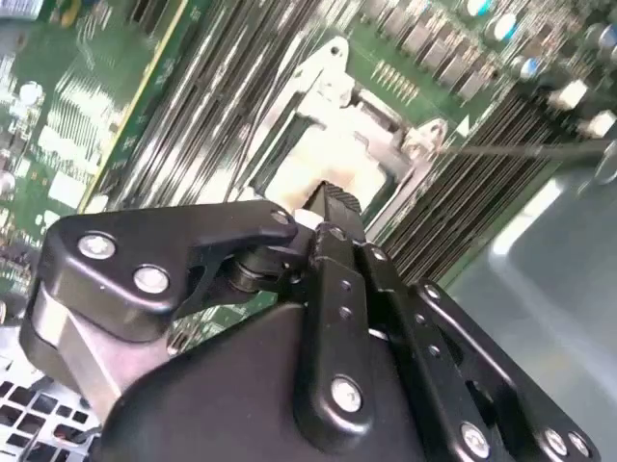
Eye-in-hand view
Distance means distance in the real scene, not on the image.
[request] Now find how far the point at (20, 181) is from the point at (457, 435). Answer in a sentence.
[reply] The point at (457, 435) and the point at (20, 181) sit about 196mm from each other.
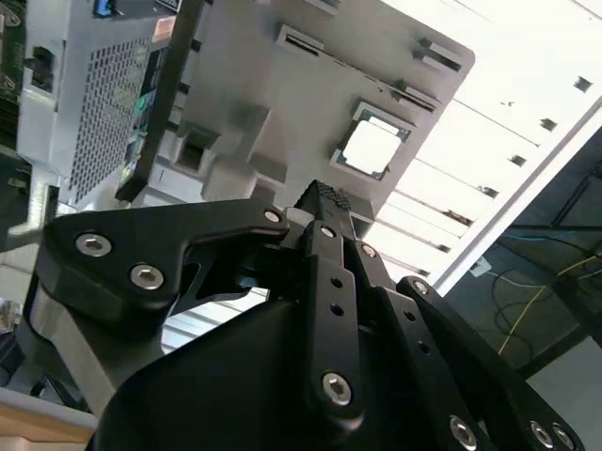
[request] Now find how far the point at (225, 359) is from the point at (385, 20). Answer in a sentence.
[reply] The point at (385, 20) and the point at (225, 359) sit about 308mm from each other.
